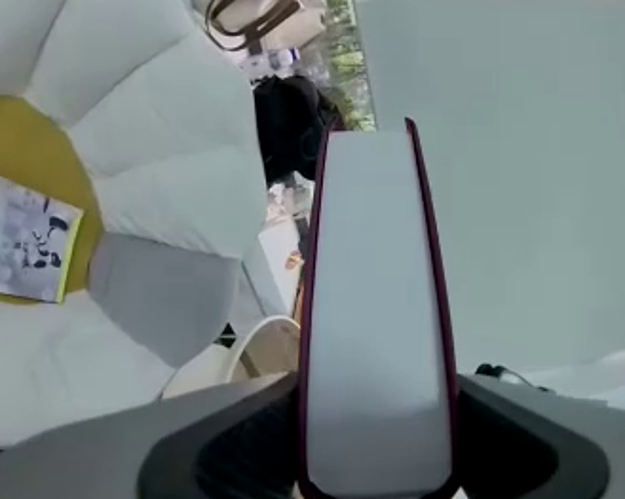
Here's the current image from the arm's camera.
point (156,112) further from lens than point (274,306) no
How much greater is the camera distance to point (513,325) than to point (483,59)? Point (513,325) is farther from the camera than point (483,59) by 388 mm.
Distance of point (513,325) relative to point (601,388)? The distance separating point (601,388) and point (513,325) is roughly 681 mm.
